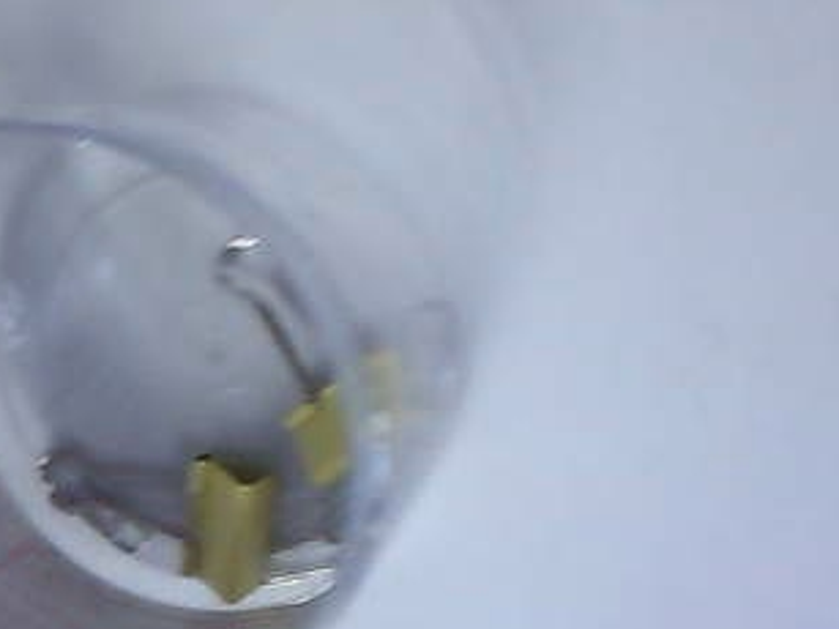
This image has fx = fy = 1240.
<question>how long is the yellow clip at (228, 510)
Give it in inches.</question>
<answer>1.0 in</answer>
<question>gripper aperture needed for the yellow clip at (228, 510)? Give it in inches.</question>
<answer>0.6 in</answer>
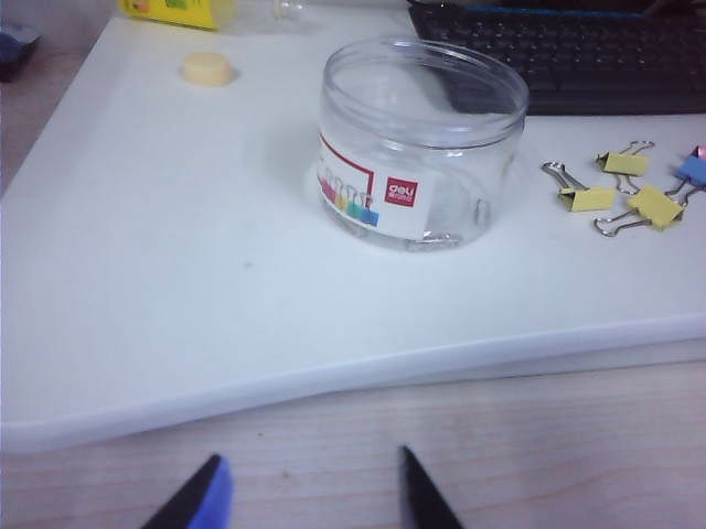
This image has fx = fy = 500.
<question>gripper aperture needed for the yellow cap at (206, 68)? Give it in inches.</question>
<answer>1.3 in</answer>
